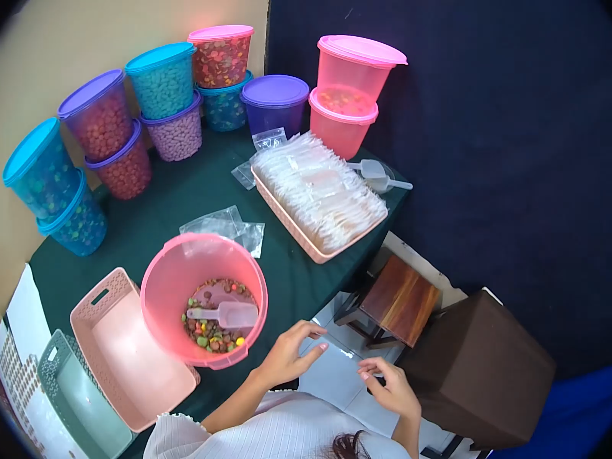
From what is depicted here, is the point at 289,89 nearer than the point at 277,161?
No

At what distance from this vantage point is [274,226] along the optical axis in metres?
0.593

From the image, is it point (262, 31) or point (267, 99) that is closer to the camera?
point (267, 99)

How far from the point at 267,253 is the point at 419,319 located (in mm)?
680

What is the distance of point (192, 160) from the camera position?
692 mm

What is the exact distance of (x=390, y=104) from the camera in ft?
2.079

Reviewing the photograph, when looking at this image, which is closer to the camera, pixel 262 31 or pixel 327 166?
pixel 327 166

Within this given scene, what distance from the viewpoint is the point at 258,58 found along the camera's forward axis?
0.800 m

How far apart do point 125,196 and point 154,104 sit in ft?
0.937

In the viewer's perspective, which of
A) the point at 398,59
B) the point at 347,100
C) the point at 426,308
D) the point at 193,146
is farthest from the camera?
the point at 426,308

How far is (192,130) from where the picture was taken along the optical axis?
627 mm

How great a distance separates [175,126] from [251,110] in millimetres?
236

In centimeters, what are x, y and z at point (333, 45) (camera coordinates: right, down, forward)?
(6.2, -43.6, 42.7)

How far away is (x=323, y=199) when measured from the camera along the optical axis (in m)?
0.528

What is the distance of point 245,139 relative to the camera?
29.13 inches

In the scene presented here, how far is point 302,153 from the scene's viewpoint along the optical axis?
0.583 meters

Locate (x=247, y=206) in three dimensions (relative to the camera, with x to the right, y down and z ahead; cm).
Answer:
(-15.6, -6.2, 61.3)

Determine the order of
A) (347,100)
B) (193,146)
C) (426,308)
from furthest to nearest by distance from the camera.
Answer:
(426,308), (193,146), (347,100)

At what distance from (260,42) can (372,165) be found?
72.0 cm

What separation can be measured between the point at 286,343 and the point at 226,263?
0.276 m

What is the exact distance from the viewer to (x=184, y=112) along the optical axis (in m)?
0.551

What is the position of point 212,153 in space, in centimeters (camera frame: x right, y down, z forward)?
(-31.2, -25.1, 70.7)

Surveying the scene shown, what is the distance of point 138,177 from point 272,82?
50.0cm
